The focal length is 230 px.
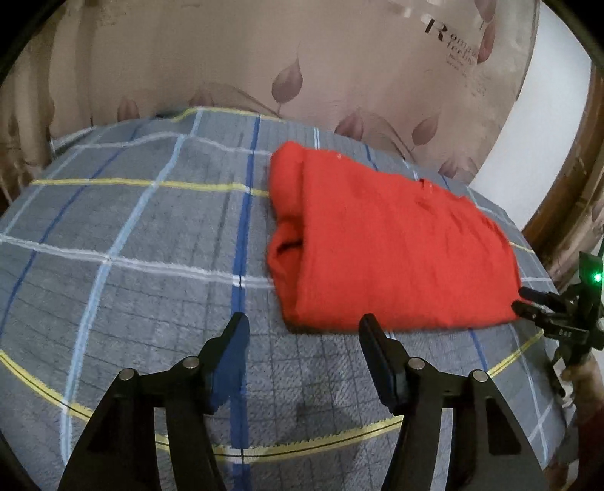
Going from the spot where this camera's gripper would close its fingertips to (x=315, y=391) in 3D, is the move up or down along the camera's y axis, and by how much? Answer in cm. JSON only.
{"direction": "down", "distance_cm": 4.3}

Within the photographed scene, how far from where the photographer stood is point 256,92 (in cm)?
33.5

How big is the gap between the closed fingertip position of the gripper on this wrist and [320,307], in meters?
0.012

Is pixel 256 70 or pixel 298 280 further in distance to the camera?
pixel 256 70

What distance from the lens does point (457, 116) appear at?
13.77 inches

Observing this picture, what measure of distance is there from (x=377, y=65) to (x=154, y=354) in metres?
0.487

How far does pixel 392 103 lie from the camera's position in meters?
0.349

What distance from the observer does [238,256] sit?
6.63 inches

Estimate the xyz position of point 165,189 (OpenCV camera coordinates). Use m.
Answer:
(-0.140, -0.068, 0.200)

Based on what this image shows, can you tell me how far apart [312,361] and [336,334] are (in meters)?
0.026

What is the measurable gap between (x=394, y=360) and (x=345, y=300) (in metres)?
0.066

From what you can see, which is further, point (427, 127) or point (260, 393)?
point (427, 127)

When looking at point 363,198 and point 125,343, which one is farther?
point 363,198

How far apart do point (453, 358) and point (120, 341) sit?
0.245m

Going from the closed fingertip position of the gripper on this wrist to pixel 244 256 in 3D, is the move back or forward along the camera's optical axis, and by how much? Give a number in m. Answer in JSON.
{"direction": "forward", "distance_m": 0.040}

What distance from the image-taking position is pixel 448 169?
47.3 centimetres

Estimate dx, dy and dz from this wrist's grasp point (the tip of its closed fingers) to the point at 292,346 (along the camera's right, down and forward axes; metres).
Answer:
(-0.006, 0.020, 0.002)

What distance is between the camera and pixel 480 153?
0.424 metres

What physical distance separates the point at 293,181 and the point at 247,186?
0.061m

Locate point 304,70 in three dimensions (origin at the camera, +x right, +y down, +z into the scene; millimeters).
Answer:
(2, -325, 312)

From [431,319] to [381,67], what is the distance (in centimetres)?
41.1

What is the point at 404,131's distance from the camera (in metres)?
0.393

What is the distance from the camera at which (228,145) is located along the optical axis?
11.49 inches

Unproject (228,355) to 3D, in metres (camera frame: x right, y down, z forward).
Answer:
(-0.028, 0.038, 0.080)

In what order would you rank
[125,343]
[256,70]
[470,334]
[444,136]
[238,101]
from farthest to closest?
[444,136] > [238,101] > [256,70] > [470,334] > [125,343]

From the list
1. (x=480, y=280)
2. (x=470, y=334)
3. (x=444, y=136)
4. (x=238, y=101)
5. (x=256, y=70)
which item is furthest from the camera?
(x=444, y=136)

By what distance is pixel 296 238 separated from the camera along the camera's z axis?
17.6 centimetres
